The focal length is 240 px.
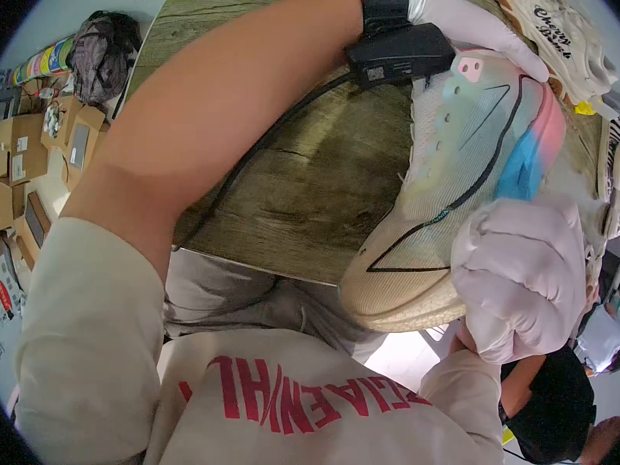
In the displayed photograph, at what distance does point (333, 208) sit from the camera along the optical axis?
0.212 m

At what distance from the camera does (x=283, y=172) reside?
0.197 meters

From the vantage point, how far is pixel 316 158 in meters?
0.195

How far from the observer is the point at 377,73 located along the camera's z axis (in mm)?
167

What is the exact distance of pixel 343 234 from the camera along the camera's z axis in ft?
0.724

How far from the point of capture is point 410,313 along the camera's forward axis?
0.125 m

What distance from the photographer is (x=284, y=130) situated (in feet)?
0.603

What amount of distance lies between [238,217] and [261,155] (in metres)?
0.060

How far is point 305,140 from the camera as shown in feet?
0.618

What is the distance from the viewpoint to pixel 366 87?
17.2cm

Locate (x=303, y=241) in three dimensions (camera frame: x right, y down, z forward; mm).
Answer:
(-6, 8, 221)

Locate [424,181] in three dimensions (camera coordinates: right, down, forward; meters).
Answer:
(0.066, -0.030, 0.125)

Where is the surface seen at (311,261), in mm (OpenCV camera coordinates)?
(2, 28, 229)
